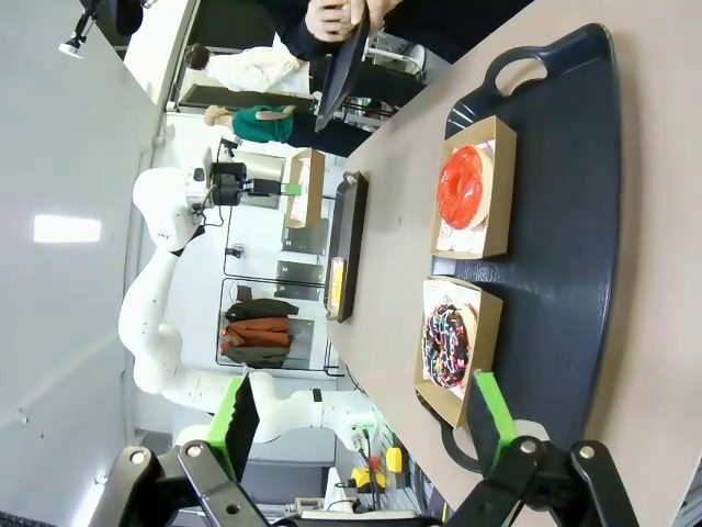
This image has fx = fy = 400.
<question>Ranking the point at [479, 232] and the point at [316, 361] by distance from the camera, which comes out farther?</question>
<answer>point at [316, 361]</answer>
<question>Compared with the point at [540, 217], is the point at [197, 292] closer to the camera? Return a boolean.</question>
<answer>False</answer>
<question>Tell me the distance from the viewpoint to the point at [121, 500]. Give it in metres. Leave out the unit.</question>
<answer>0.07</answer>
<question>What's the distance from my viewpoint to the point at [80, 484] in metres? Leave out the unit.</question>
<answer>2.64</answer>
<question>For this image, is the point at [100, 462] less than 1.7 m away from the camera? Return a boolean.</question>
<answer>False</answer>
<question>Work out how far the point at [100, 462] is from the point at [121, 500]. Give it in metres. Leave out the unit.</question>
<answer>4.38</answer>
